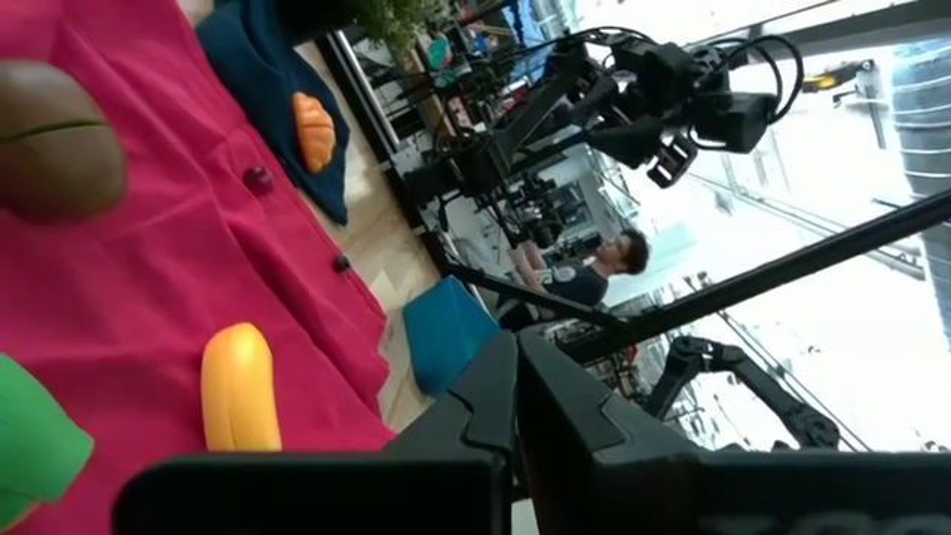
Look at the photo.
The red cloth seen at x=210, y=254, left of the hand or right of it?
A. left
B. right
A.
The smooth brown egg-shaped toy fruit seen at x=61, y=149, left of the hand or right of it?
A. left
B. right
A.
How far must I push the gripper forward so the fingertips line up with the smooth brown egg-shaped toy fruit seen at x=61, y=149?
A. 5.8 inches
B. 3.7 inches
B.
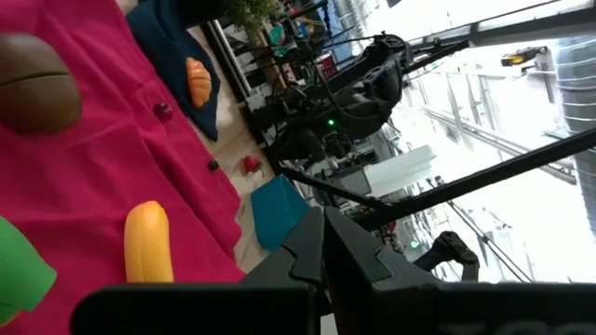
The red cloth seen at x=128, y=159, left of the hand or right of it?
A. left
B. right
A.
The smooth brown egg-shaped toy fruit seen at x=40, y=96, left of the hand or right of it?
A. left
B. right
A.
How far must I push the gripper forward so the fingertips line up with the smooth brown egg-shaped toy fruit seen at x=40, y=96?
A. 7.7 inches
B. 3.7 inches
B.
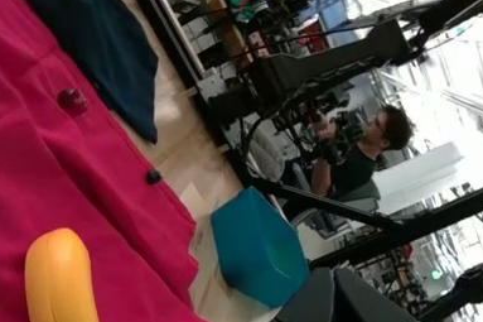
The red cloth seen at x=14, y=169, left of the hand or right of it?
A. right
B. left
B.
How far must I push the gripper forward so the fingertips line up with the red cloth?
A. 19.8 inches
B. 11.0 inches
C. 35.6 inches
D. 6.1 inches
D.
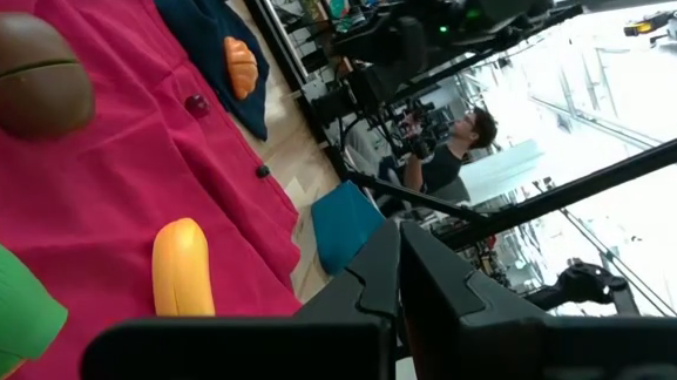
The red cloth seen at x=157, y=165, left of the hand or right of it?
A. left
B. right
A.
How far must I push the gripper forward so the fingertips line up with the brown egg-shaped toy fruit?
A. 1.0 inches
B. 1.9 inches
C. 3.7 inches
C.
